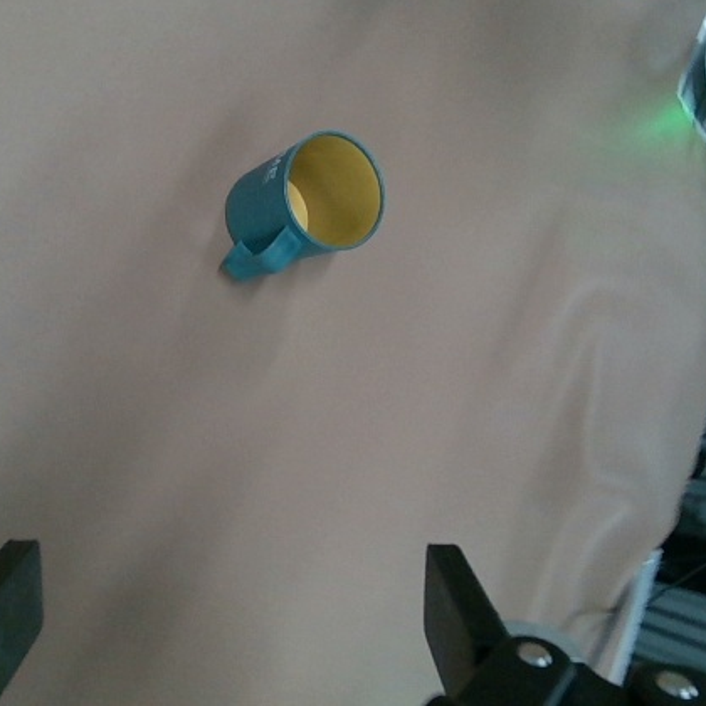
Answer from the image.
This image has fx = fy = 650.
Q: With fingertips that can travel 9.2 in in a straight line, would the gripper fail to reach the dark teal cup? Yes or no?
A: yes
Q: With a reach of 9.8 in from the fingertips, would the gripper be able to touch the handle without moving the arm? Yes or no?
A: no
